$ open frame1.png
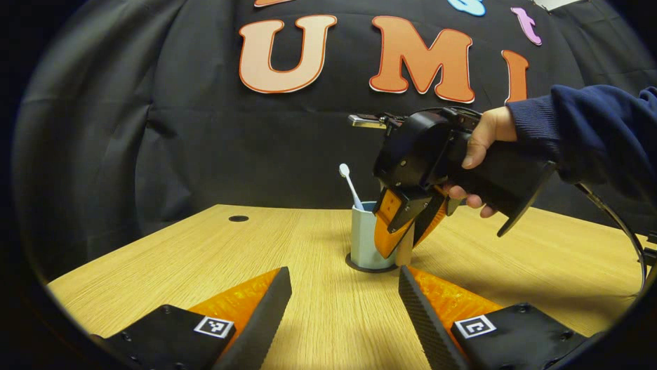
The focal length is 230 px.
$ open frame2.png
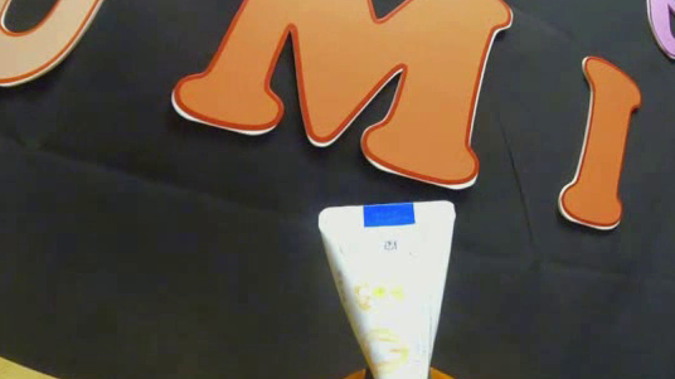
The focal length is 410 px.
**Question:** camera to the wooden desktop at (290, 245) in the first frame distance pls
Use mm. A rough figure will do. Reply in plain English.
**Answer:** 445 millimeters from the camera.

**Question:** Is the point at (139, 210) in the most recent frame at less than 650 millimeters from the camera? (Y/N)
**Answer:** Y

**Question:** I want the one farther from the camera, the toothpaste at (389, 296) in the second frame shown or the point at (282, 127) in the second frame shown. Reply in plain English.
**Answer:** The point at (282, 127) in the second frame shown is farther.

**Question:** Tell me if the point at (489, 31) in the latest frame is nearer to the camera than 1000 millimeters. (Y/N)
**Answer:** Y

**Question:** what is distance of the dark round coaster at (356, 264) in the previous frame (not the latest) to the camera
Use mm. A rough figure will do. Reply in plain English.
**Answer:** Around 356 millimeters.

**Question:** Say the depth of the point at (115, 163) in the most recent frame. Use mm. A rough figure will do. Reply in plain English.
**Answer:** It's 409 millimeters away.

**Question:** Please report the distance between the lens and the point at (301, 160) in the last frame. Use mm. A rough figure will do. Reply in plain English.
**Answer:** It's about 466 millimeters away.

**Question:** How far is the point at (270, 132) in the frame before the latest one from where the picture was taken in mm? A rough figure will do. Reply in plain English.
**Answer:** It's about 666 millimeters away.

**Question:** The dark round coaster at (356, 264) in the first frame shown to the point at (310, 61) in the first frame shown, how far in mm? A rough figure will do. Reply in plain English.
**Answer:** Just about 646 millimeters.

